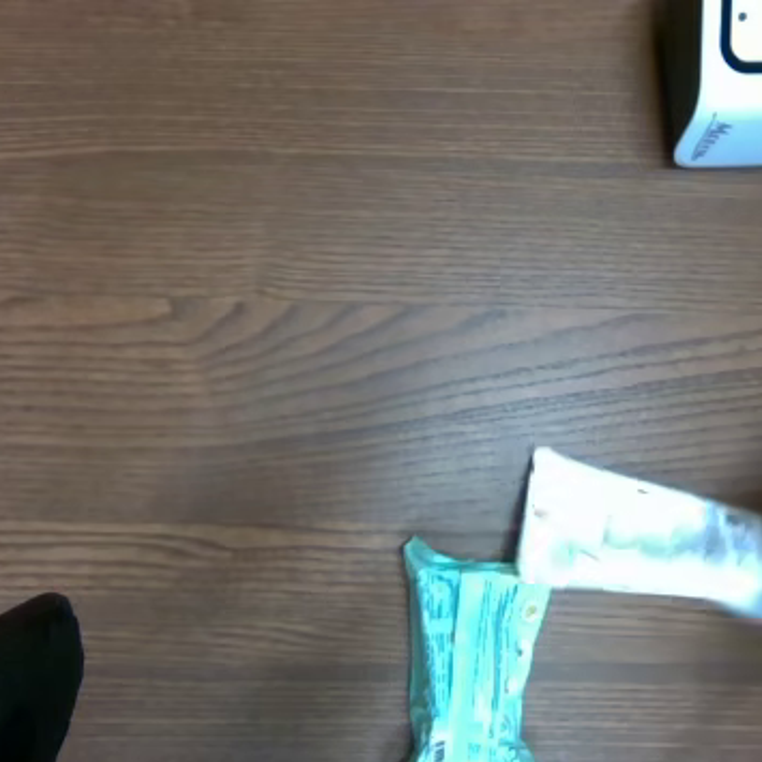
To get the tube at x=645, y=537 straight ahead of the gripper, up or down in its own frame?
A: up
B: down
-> B: down
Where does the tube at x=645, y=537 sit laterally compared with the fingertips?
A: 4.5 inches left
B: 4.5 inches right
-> B: 4.5 inches right
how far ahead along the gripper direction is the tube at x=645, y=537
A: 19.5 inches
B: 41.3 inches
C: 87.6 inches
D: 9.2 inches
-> D: 9.2 inches
